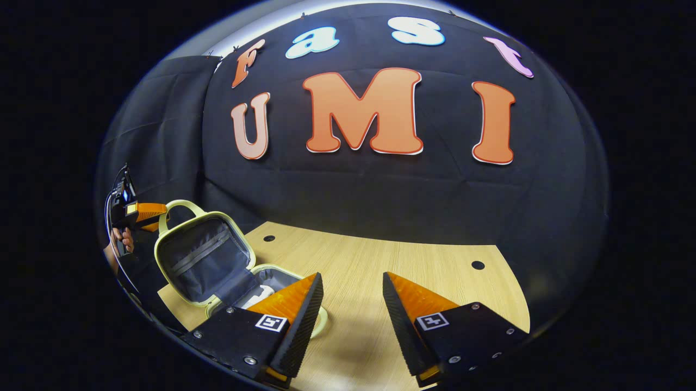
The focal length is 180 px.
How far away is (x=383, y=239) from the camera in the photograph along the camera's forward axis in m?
0.65

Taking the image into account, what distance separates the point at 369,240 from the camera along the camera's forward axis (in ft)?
2.15

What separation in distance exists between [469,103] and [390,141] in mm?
278

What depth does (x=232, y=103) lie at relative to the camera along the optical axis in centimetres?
58.9

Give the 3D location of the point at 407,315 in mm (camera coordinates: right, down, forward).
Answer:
(32, 77, 76)

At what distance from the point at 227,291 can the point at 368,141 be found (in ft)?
2.00

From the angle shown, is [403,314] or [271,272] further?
[271,272]

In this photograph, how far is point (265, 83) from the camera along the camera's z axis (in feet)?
1.62

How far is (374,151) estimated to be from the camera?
1.588ft

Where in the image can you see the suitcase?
(204,255)

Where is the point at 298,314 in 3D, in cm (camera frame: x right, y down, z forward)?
(-3.2, 7.8, 7.9)

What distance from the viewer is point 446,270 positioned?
458mm

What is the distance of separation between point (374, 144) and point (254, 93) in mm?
609

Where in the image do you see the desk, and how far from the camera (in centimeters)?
[363, 290], 42.4 centimeters

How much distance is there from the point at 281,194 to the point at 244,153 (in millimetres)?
288

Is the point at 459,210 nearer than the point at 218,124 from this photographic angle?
Yes

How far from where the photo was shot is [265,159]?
2.042 ft

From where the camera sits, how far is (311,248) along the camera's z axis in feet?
2.02

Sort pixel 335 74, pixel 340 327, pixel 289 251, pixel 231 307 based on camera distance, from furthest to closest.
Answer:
pixel 289 251 > pixel 335 74 > pixel 340 327 > pixel 231 307
